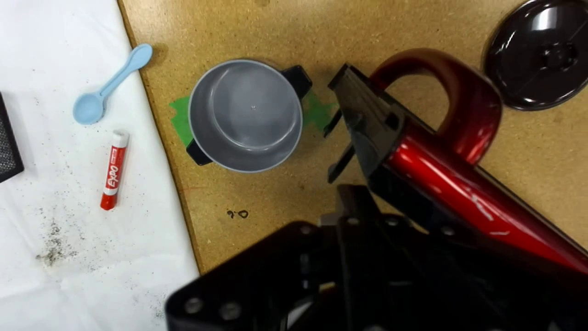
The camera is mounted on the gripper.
In three-dimensional space, how far apart are the surface at [329, 94] and the surface at [27, 170]? Answer in centimeters. Format: JSON Answer: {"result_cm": 42.7}
In three-dimensional space, how far apart are the surface at [539, 191] and the surface at [253, 107]? Answer in centimeters. Format: JSON Answer: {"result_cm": 38.1}
In three-dimensional space, how far apart are the surface at [295, 226] and the surface at [159, 133]? Answer in centimeters. Format: JSON Answer: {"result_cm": 36.8}
